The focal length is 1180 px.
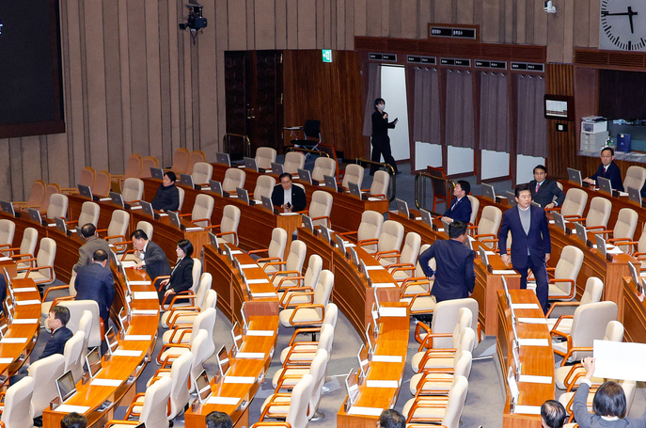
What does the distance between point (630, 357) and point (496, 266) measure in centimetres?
477

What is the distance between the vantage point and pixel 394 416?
25.4 feet

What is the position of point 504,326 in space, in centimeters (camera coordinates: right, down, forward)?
(181, 113, 1170)

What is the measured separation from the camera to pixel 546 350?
9.82 metres

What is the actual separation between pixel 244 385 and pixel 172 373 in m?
0.63

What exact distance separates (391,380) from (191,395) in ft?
6.31

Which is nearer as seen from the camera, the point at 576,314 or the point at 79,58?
the point at 576,314

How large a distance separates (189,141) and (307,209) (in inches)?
231

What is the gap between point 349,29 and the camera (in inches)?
915

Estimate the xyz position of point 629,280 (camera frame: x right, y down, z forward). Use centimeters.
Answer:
(310, 68, 1187)

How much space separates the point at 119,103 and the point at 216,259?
25.4ft

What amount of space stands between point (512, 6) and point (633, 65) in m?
2.61

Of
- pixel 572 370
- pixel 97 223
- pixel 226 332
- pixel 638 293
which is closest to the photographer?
pixel 572 370

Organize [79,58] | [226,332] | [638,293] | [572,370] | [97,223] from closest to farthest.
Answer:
[572,370], [638,293], [226,332], [97,223], [79,58]

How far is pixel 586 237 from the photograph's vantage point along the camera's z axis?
1329 cm

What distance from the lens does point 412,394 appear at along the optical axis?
35.0 ft

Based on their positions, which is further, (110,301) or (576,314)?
(110,301)

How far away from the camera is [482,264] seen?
42.4 feet

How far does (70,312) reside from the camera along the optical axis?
12.1 meters

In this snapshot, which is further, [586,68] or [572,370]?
[586,68]

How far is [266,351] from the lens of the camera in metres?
10.9

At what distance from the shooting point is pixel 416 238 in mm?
14046

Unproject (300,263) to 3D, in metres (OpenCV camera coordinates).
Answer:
(-0.27, 0.60, 14.00)
